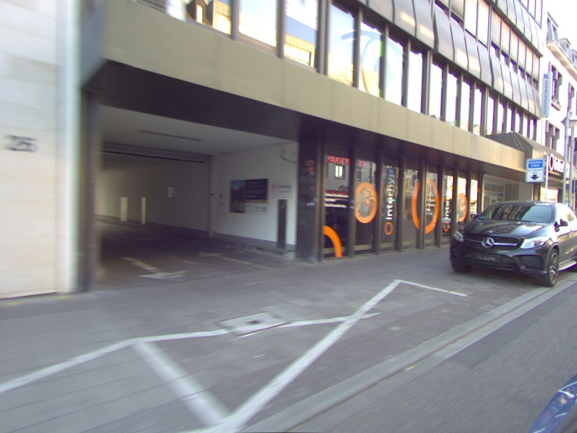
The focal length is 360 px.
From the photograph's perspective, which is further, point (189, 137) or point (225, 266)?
point (189, 137)

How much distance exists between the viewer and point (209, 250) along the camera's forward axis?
10.4 m

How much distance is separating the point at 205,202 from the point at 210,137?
13.2ft

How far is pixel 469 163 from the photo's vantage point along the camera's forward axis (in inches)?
516

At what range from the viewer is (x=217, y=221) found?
12.3m

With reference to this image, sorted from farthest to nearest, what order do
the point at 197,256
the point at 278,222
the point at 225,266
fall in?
the point at 278,222, the point at 197,256, the point at 225,266

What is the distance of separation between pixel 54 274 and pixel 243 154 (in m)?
6.87

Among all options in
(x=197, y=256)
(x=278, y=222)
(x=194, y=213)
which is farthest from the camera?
(x=194, y=213)

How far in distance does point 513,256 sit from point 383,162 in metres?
5.50

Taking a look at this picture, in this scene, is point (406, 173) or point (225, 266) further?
point (406, 173)

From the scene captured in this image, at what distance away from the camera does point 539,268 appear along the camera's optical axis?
22.9ft

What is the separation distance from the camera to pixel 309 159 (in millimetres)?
8956

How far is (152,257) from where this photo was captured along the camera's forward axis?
8.76 metres

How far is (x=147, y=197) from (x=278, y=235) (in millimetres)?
9935

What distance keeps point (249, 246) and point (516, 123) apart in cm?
1578

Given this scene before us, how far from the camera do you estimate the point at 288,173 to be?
31.5 ft

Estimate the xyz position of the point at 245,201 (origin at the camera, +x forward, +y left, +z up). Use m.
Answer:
(11.04, 1.34, 0.44)

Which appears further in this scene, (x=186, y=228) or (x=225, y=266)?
(x=186, y=228)

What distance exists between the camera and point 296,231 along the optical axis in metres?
9.30

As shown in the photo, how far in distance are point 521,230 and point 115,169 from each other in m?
19.6

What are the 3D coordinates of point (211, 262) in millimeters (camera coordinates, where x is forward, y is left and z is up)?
(8237, 1770, -1028)

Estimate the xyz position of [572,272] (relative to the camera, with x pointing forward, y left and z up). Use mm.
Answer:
(8783, -6855, -1290)

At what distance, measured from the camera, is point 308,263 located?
8.44m
